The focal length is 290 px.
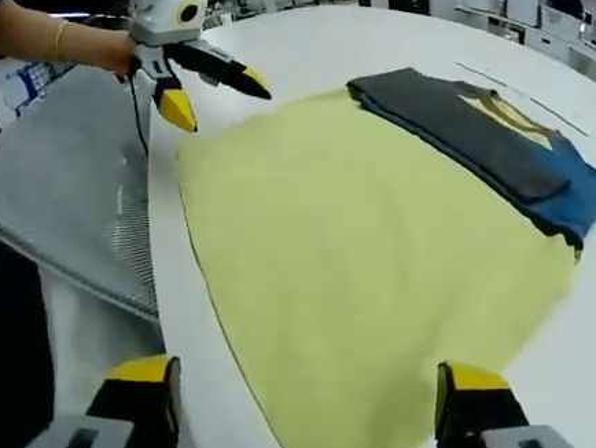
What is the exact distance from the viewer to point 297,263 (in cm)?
18.8

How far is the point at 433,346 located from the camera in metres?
0.135

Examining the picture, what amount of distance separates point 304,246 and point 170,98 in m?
0.180

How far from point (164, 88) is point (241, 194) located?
0.128 metres

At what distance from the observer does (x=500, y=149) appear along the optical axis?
239 mm

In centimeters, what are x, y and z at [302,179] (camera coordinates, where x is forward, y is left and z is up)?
(24.5, -0.4, 3.8)

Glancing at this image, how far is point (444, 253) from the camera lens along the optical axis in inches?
6.85

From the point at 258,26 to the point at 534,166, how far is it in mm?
1215

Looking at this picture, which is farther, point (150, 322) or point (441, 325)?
point (150, 322)

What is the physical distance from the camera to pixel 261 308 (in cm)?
16.9

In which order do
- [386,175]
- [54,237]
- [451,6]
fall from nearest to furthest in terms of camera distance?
[54,237] < [386,175] < [451,6]

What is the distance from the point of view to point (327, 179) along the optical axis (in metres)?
0.241

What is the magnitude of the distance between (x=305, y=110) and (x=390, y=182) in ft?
0.542

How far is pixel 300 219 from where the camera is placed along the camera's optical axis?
0.214m

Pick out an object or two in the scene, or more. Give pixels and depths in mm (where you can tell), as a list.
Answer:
- grey mesh chair (69, 205)
- template (357, 260): 182 mm
- garment (495, 147): 242 mm

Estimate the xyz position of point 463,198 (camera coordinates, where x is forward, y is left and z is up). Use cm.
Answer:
(20.4, -13.2, 2.1)

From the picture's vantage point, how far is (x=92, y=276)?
160 mm

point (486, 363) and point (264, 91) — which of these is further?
point (264, 91)
